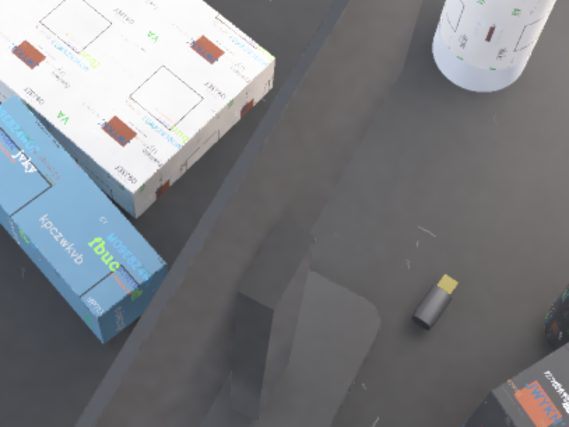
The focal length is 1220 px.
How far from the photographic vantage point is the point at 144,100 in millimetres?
1043

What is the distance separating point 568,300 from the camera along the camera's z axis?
0.97m

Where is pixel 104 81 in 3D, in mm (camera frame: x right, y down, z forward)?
(-155, -113, 1048)

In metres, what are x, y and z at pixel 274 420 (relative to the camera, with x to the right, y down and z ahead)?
(-0.008, 0.166, 0.982)

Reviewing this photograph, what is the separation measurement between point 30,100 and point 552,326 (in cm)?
47.7

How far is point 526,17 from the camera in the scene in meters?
1.02

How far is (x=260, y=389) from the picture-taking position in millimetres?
897

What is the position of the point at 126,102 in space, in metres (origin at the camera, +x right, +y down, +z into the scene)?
(-0.135, -0.094, 1.041)

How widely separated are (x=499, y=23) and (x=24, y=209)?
1.380ft

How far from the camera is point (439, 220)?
3.521ft

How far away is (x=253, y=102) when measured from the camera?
1.10 m

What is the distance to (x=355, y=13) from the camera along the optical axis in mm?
673

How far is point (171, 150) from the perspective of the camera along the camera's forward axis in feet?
3.36

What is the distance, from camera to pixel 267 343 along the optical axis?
79.6cm
